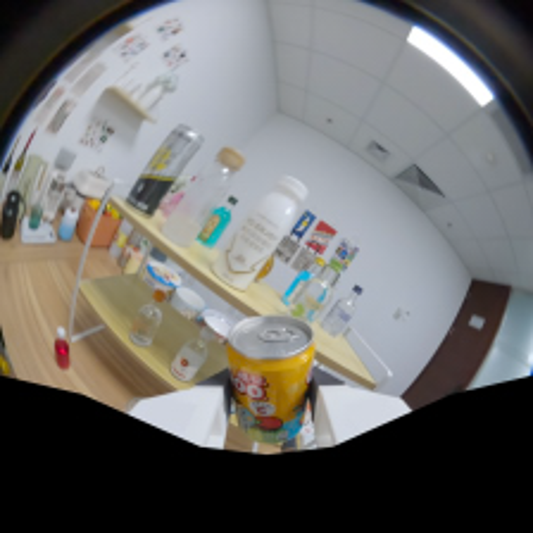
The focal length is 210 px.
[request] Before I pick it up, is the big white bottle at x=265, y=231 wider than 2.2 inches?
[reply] no
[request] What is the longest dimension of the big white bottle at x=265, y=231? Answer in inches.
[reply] 5.6 inches
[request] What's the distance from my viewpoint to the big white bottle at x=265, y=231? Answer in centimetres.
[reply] 23.0 centimetres
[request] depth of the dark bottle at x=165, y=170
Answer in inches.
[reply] 9.4 inches
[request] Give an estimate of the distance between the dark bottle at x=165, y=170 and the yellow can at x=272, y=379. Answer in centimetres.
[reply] 28.0 centimetres
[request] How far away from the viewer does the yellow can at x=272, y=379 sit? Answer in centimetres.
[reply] 8.8 centimetres
